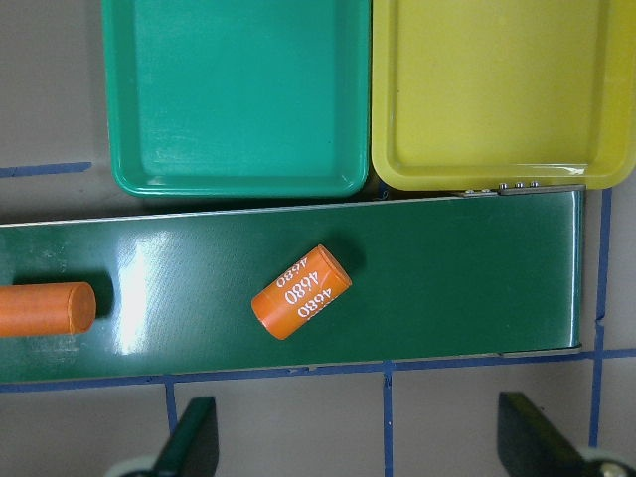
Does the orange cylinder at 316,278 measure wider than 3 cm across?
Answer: Yes
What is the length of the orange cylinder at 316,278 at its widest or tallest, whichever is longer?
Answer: ~8.5 cm
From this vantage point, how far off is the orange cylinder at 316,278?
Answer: ~39.6 cm
